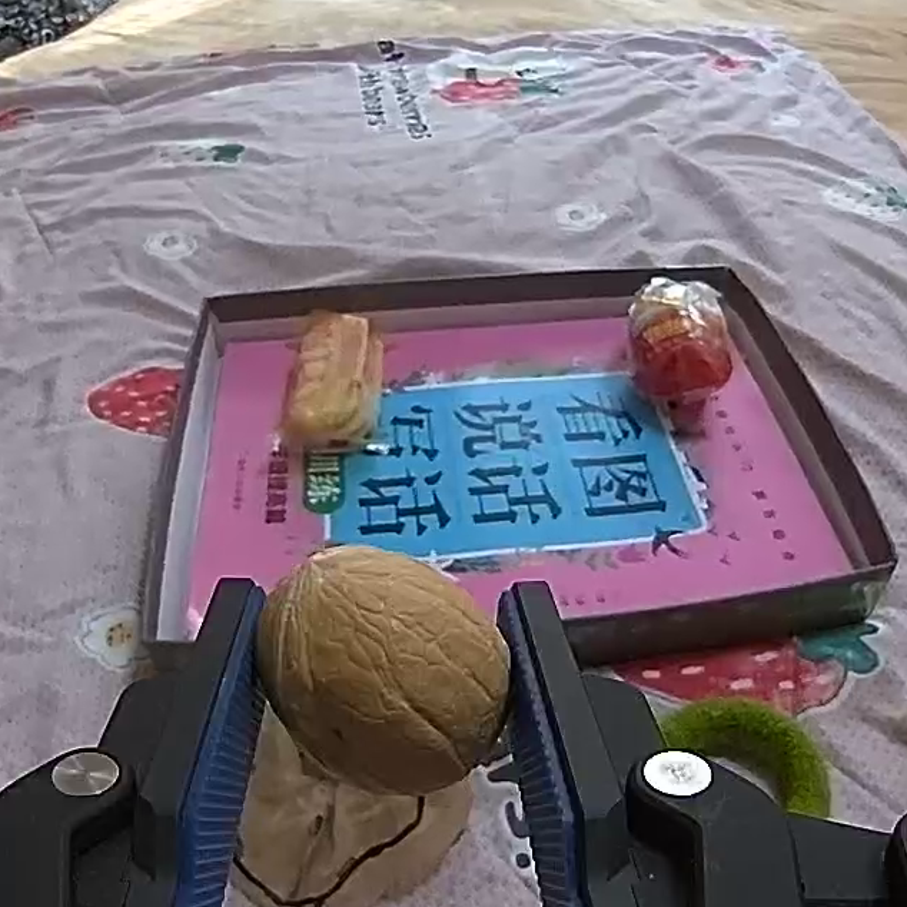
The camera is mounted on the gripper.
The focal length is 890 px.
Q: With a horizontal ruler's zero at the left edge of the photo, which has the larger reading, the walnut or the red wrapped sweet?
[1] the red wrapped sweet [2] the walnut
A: [1] the red wrapped sweet
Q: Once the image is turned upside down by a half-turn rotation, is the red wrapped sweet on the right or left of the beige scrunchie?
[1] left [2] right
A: [1] left
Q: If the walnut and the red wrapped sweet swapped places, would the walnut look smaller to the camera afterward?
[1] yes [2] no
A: [1] yes
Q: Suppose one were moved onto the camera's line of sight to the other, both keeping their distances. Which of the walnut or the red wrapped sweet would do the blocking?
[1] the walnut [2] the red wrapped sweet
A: [1] the walnut
